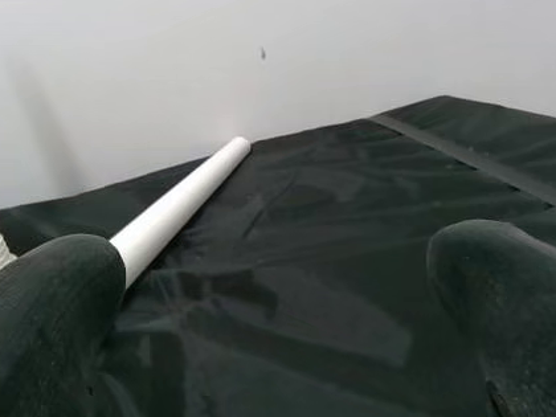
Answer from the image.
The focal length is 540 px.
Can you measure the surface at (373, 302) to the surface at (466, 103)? 41cm
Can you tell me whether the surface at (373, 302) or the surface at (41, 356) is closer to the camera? the surface at (41, 356)
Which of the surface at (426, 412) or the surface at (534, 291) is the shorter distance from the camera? the surface at (534, 291)
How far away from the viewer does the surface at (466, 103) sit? 65cm
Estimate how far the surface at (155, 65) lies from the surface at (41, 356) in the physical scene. 56cm
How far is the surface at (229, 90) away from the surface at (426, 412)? 45cm
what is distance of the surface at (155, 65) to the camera 59cm
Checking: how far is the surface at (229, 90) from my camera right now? 61cm
